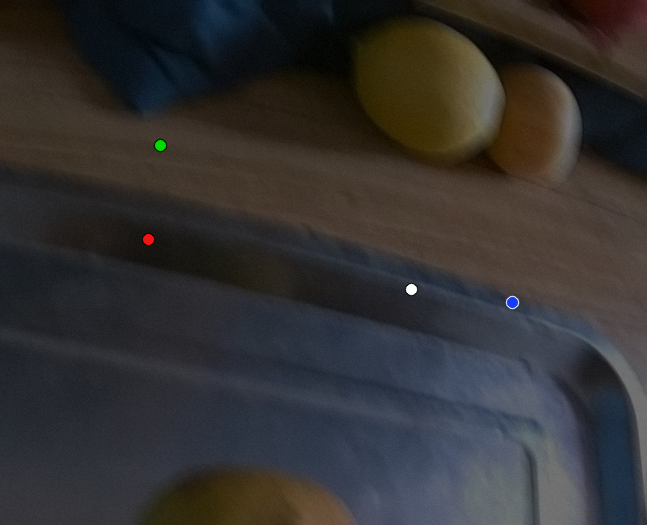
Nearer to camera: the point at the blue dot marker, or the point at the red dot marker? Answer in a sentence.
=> Of the point at the blue dot marker and the point at the red dot marker, nearest the camera position is the point at the red dot marker.
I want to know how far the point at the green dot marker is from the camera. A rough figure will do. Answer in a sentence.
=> The point at the green dot marker is at a depth of 24 cm.
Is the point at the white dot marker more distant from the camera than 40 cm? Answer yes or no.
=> No.
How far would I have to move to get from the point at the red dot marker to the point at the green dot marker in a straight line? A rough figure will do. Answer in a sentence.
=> The point at the red dot marker and the point at the green dot marker are 5 cm apart.
